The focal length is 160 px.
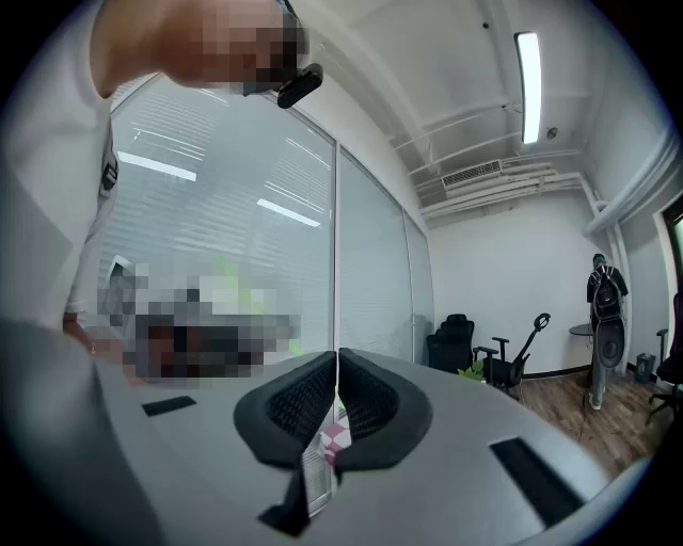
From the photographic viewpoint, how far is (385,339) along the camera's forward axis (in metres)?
1.07

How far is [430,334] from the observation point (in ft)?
6.54

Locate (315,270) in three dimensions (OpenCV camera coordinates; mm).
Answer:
(-127, -5, 718)

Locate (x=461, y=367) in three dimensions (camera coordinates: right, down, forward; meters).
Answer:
(1.235, 1.007, 1.321)

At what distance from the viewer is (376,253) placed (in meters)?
1.13

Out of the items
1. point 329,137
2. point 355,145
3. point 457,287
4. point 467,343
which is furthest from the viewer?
point 457,287

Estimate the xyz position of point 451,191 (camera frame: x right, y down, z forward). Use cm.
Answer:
(160.8, -119.0, 199.1)

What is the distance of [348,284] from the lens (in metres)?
0.85

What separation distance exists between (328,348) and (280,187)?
0.76 metres

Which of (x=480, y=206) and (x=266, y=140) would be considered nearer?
(x=266, y=140)

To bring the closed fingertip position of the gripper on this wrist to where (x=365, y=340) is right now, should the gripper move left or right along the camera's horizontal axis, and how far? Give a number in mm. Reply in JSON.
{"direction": "right", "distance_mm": 135}

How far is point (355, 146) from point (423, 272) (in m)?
1.66

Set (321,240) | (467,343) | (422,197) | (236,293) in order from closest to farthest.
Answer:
(236,293), (321,240), (467,343), (422,197)

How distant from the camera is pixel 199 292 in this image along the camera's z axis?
0.39 meters

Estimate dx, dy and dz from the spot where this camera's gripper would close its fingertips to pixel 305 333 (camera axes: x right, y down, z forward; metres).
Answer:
(-0.150, 0.203, 0.529)

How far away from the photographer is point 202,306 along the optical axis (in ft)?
1.27

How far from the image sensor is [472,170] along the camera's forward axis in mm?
1594

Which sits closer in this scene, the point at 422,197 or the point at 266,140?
the point at 266,140

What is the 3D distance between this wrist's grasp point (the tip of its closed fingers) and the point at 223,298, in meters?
0.50

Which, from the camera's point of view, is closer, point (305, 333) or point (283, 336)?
point (283, 336)

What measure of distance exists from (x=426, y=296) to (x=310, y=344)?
6.019 feet

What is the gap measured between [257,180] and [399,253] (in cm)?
127.6

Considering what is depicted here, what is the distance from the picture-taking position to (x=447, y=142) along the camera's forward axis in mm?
1681

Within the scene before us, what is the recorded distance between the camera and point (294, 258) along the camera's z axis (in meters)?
0.65

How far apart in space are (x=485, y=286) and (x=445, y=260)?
75.3cm

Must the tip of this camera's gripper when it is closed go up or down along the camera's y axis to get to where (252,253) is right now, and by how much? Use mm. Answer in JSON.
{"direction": "up", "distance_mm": 117}

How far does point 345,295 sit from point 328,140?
3.374 ft
